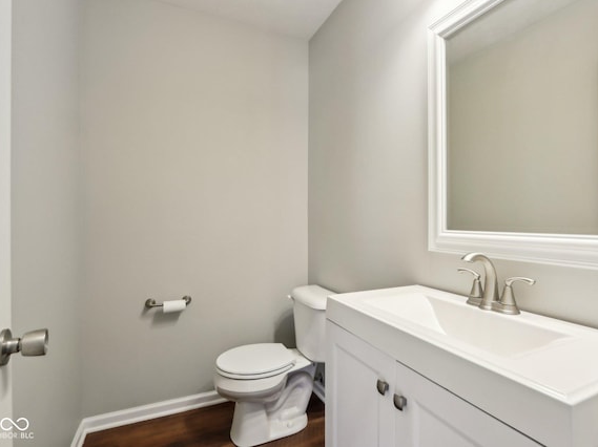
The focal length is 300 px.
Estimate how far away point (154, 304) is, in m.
1.78
